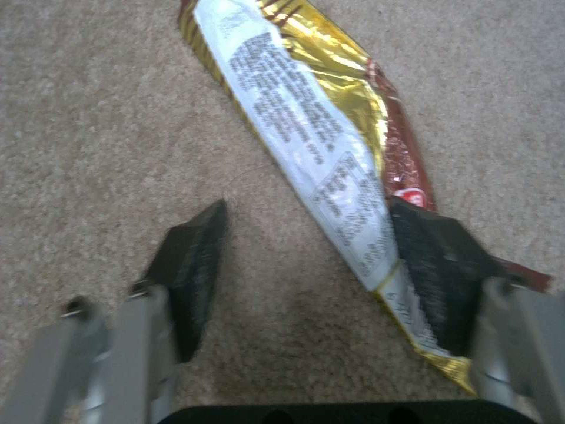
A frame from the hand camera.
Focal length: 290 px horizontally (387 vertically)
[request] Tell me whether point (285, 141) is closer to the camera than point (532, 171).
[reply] Yes.
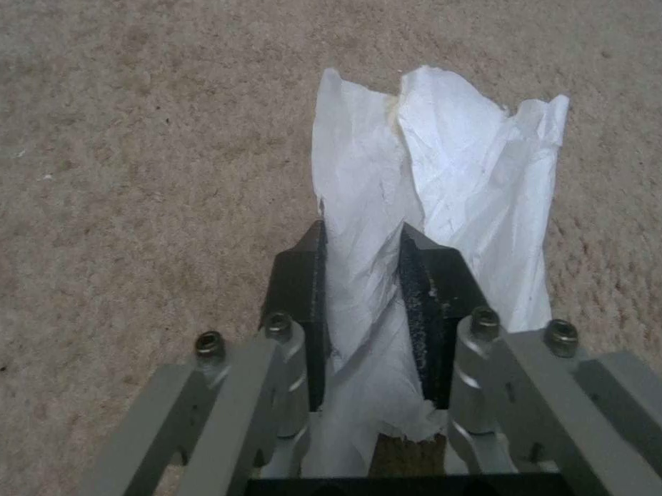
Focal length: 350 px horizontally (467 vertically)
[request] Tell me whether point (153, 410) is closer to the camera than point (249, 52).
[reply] Yes.
